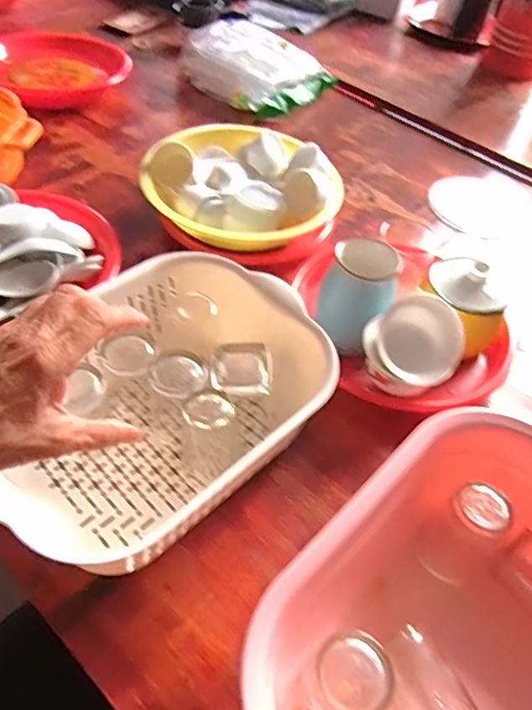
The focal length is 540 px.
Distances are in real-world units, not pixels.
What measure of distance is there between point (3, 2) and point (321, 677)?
1346 mm

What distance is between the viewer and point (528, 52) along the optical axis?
1.092m

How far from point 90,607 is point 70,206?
498 millimetres

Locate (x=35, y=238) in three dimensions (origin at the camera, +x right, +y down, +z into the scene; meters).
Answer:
(-0.253, -0.128, 0.590)

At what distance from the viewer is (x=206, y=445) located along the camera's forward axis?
0.501m

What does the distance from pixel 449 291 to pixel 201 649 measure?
409 mm

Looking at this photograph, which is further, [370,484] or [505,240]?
[505,240]

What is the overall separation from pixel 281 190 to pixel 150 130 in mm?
338

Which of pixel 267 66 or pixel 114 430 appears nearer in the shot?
pixel 114 430

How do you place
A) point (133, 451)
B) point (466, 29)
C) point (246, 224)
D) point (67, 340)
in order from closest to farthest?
1. point (67, 340)
2. point (133, 451)
3. point (246, 224)
4. point (466, 29)

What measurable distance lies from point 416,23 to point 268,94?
2.112 ft

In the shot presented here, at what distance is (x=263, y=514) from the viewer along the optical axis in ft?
1.547

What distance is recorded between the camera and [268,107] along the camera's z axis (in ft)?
2.948

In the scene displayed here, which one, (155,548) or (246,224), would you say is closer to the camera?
(155,548)

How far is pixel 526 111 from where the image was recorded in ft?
3.748

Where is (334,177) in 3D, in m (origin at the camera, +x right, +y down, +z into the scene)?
(0.090, -0.234, 0.706)

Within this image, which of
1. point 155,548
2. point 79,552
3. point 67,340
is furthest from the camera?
point 155,548

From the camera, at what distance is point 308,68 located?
98.7 cm

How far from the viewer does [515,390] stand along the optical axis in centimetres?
57.9

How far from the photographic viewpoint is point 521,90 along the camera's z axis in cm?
112.7

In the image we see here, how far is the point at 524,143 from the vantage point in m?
1.161

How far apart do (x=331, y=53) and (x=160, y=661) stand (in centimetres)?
108.4

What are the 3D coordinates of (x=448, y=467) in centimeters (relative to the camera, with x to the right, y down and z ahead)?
(14.7, 9.0, 43.0)
